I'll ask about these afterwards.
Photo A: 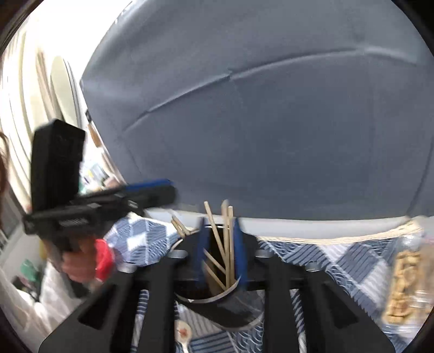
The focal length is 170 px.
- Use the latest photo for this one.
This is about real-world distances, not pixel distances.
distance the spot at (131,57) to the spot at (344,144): 0.452 m
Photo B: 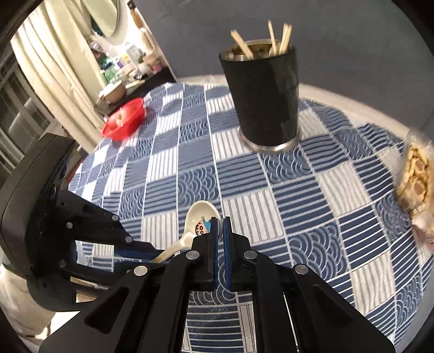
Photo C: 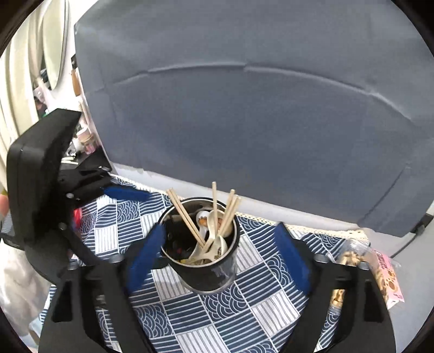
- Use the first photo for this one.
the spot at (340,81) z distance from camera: 0.145 m
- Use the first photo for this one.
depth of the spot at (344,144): 0.191 m
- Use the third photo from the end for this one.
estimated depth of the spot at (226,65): 0.207 m
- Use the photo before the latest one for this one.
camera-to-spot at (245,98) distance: 0.197 m
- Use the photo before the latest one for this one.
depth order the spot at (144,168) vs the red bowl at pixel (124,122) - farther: The red bowl at pixel (124,122)
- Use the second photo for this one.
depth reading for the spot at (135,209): 0.289 m
